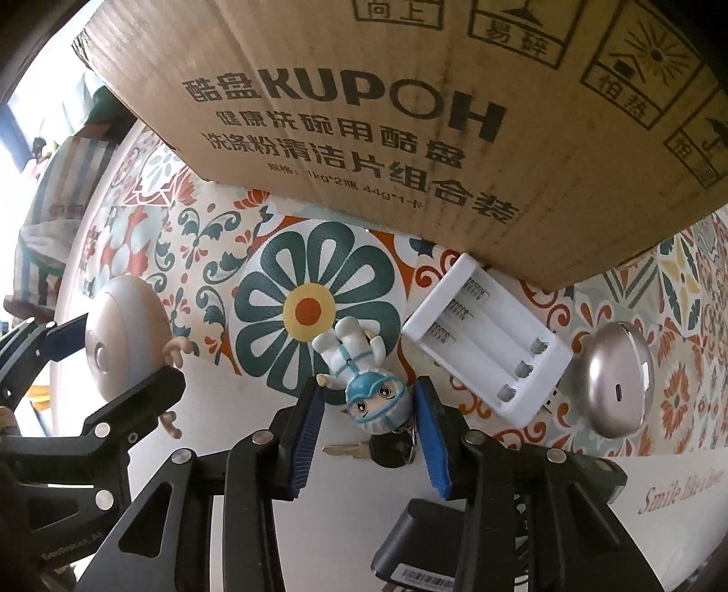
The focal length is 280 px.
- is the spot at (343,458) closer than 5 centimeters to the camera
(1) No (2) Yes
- 1
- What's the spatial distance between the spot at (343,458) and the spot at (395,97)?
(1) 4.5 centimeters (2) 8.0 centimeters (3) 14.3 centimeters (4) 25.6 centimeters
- 3
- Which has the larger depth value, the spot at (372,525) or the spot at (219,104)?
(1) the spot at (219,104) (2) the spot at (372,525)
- 2
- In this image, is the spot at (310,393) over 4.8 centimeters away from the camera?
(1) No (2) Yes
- 2
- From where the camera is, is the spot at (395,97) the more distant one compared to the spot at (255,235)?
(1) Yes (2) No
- 2
